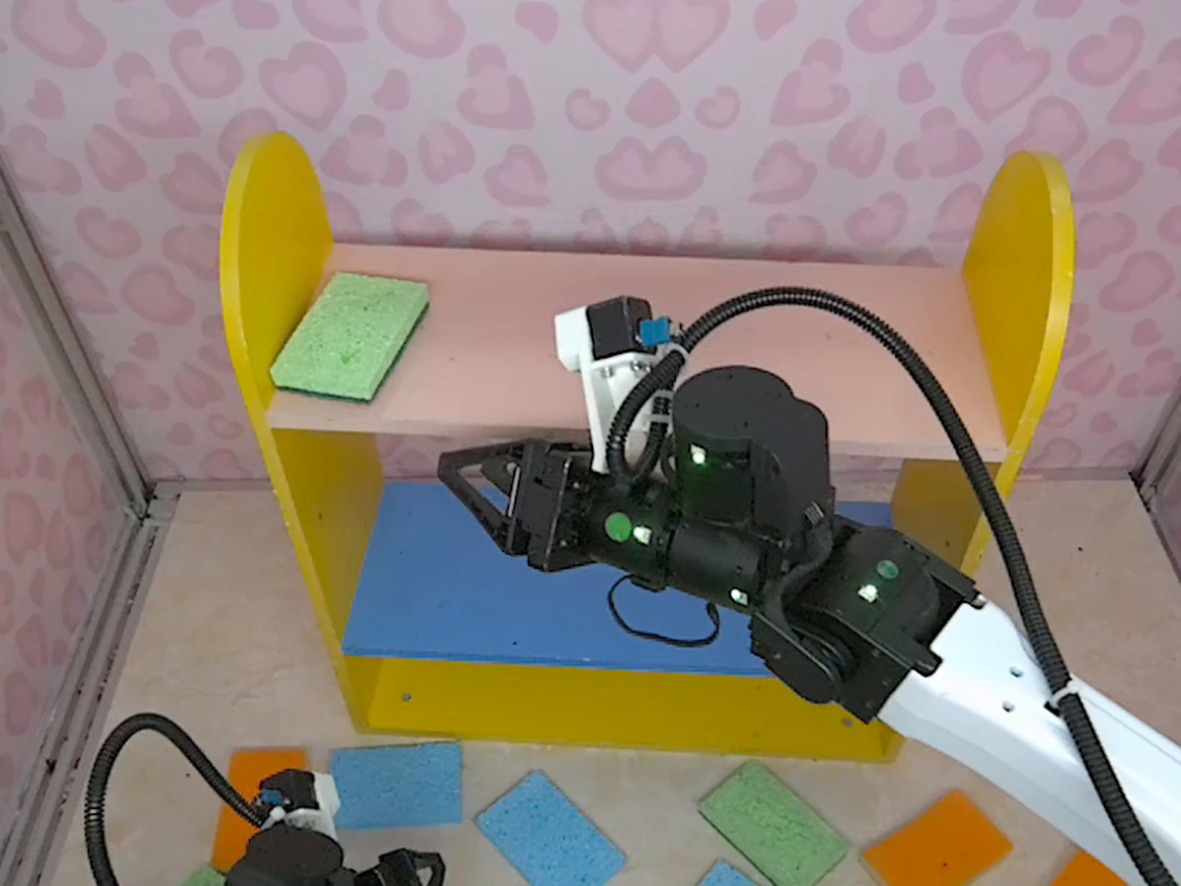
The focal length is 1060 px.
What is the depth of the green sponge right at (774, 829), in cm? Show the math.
Endpoints: (723, 778), (824, 880)
True span ≈ 12.2 cm
Span in pixels = sqrt((824 - 723)^2 + (880 - 778)^2) = 144 px
Distance from the camera = focal length * true span / span in pixels = 1060 * 12.2 / 144 = 89.8 cm
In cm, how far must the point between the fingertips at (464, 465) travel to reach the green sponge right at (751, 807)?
46.8
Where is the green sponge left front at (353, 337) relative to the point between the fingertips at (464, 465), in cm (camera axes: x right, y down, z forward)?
-8.6, -9.7, 9.0
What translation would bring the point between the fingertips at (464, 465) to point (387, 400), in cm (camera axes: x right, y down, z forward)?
-6.1, -5.2, 7.9
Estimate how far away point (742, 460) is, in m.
0.476
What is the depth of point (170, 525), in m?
1.204
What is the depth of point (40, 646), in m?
1.092
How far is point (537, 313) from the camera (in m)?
0.577
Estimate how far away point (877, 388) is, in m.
0.573
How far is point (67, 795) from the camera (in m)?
1.004
